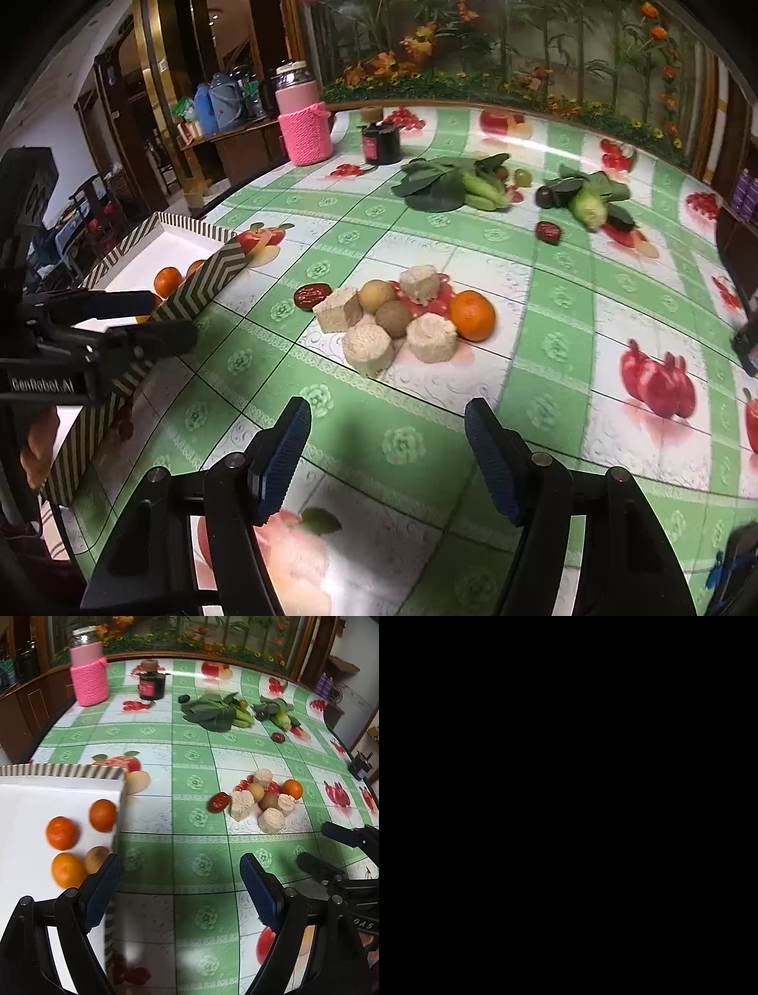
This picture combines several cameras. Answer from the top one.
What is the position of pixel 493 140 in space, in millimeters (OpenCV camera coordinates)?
(177, -311, 389)

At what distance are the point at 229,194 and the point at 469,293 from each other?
421 millimetres

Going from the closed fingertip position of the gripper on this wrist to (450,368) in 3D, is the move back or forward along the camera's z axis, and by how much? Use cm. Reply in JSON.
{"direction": "forward", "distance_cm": 4.1}

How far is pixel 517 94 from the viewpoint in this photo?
0.79 metres

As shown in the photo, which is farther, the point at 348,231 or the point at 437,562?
the point at 348,231

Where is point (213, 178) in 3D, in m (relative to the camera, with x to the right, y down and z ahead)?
(-1.276, -1.081, 1.660)

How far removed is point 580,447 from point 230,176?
191.1 cm

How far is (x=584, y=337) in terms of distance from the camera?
172 millimetres

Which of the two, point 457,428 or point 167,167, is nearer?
point 457,428

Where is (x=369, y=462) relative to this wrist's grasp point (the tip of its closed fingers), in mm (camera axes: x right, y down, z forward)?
(-10, 34, 10)

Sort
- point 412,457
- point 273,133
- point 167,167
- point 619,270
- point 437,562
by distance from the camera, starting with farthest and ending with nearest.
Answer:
1. point 167,167
2. point 273,133
3. point 619,270
4. point 412,457
5. point 437,562

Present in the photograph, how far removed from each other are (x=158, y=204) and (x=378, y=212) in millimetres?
4003

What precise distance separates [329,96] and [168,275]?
1346 millimetres

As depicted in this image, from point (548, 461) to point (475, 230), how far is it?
0.23 metres

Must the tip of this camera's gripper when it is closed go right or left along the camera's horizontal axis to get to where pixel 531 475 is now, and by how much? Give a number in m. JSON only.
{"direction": "right", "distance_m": 0.040}

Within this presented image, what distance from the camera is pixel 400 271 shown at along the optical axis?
0.23 metres

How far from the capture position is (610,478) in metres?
0.06

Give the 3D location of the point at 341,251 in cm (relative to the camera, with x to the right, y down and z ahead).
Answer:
(-4.1, -6.7, 25.2)

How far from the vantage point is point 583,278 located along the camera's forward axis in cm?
20.7

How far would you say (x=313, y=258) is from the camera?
0.25 m

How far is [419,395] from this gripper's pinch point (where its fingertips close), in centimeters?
3.6

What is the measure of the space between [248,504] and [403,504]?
87mm

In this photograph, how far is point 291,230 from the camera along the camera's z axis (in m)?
0.29

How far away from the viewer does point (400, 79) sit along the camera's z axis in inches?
35.42

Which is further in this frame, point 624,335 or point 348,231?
point 348,231

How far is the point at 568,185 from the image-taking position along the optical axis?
251 millimetres

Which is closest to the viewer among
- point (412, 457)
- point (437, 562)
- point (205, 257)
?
point (437, 562)
